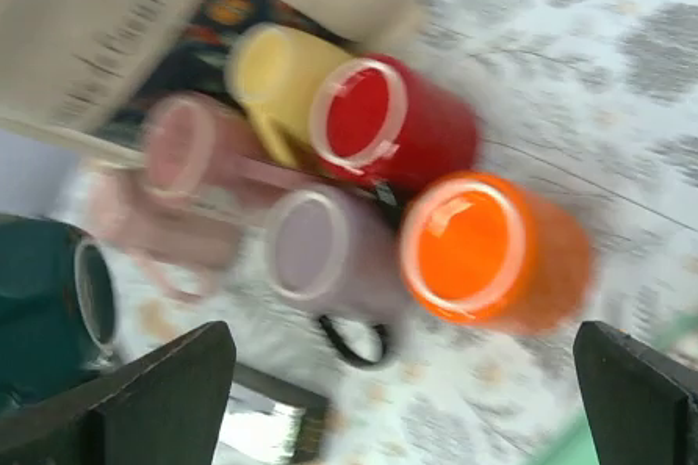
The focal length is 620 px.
To grasp the red mug located at x=388, y=127, what opening width is needed? (in cm) Tell me briefly. Roughly 7.4 cm.
need width of the orange-lined mug located at x=496, y=257
(in cm) Tell me briefly. The orange-lined mug located at x=496, y=257: about 7.6 cm.
Distance of the pink mug located at x=158, y=234 from the lens? (in cm) Tell me briefly. The pink mug located at x=158, y=234 sits about 48.4 cm away.
Measure longest side of the red mug located at x=388, y=127. (in cm) Tell me briefly. Somewhere around 11.4 cm.
Give me the direct distance from the pink mug located at x=158, y=234 to the orange-lined mug located at x=496, y=257. (in cm) Tell me briefly. Roughly 29.6 cm in a straight line.
Longest side of the orange-lined mug located at x=496, y=257 — how long? (in cm) Tell me briefly. Somewhere around 11.4 cm.
Distance of the yellow mug located at x=277, y=66 relative to the red mug located at x=388, y=127? (in cm) Tell me briefly. Just about 9.9 cm.
